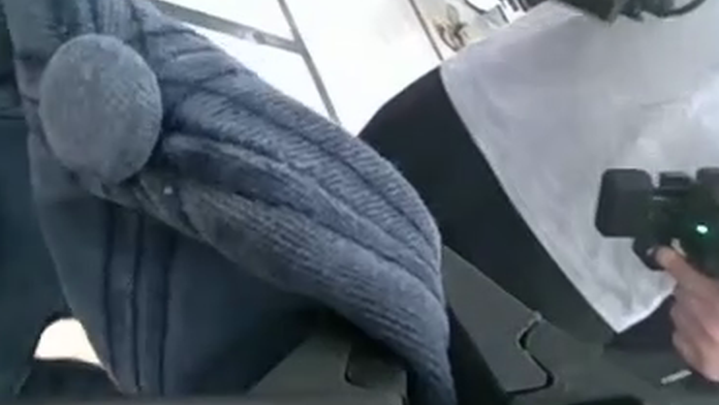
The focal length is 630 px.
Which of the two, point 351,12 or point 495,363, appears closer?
point 495,363

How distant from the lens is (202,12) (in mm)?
2240

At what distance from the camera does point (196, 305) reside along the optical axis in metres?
0.096

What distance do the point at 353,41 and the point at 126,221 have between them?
10.450ft

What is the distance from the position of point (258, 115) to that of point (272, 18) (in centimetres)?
268.6

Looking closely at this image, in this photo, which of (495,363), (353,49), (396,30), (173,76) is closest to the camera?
(495,363)

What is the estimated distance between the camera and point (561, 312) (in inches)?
23.71

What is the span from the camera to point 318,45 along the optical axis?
285.4 cm

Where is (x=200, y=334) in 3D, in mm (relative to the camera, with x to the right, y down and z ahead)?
(-24, 20, 97)

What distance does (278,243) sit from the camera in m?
0.078

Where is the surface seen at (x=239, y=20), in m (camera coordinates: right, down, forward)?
(-0.476, -0.721, 2.437)

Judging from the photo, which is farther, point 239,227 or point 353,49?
point 353,49

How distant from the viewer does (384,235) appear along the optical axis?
0.082 meters

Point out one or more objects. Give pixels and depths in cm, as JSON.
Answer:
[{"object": "top button", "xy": [99, 103], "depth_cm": 8.3}, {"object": "cloth", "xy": [311, 258], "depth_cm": 7.7}]

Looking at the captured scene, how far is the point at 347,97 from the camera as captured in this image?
285.6cm

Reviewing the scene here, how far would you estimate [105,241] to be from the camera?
9.7cm

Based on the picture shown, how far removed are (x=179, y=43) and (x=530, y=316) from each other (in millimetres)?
61

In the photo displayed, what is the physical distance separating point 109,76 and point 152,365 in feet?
0.151
